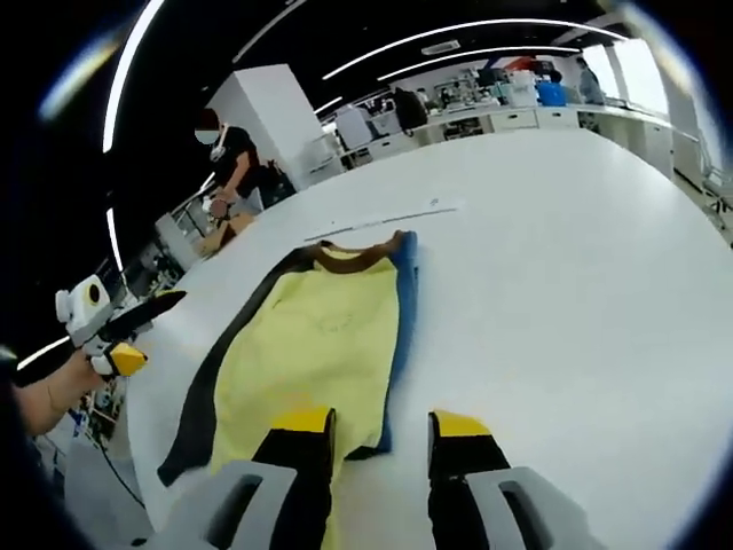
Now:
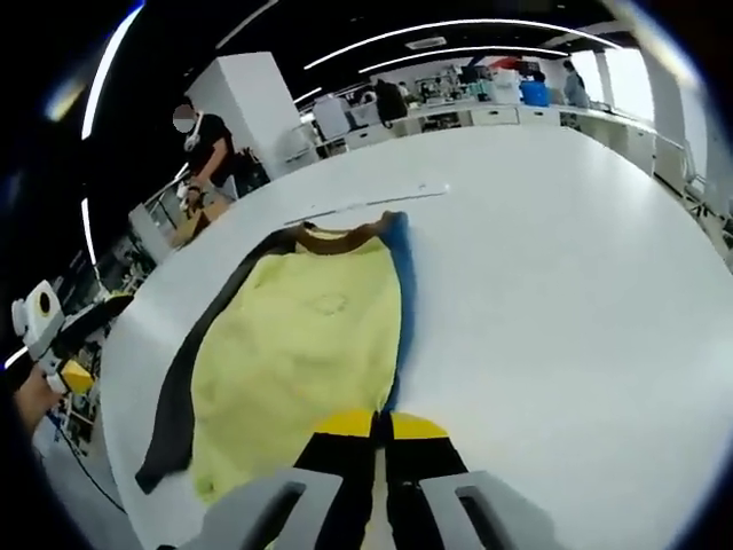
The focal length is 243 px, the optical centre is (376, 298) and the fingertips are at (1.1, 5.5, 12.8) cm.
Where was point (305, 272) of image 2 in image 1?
[321, 289]
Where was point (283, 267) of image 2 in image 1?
[302, 284]
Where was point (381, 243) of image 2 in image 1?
[391, 263]
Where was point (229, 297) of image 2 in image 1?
[252, 311]
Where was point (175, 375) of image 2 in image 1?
[200, 382]
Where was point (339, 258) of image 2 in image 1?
[352, 277]
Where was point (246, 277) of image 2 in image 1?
[269, 293]
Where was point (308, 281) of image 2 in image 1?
[324, 301]
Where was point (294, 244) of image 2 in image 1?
[313, 262]
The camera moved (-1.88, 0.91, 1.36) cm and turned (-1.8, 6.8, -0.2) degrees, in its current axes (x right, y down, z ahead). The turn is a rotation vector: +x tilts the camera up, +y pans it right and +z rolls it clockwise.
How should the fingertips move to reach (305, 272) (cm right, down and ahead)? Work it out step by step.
Match in image 1: (321, 289)
Lens distortion: small
Corrected for the turn = (321, 289) rotated by (1.8, -6.8, 0.2) degrees = (290, 281)
Parallax in x = 290 - 305 = -15 px
Pixels from centre = 290 - 376 = -86 px
Depth = (focal length * move right - pixels from centre * move ahead) / parallax = (243 * (-1.88) - (-86) * 1.36) / (-15) = (-456.84 - (-116.96)) / (-15) = -339.88 / (-15) = 22.7 cm
Right of the camera ≈ -6.9 cm
Down from the camera ≈ -2.5 cm
Offset = (right, down, depth) - fingertips = (-6.9, -2.5, 22.7) - (1.1, 5.5, 12.8) = (-8.0, -8.0, 9.9) cm
Between the fingers? no
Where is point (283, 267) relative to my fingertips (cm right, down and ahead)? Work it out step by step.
Match in image 1: (302, 284)
Lens distortion: too large to triangulate
Depth by eye ≈ 26.1 cm
Right of the camera ≈ -10.6 cm
Down from the camera ≈ -3.5 cm
Offset = (right, down, depth) - fingertips = (-10.6, -3.5, 26.1) - (1.1, 5.5, 12.8) = (-11.7, -9.0, 13.3) cm
Between the fingers? no
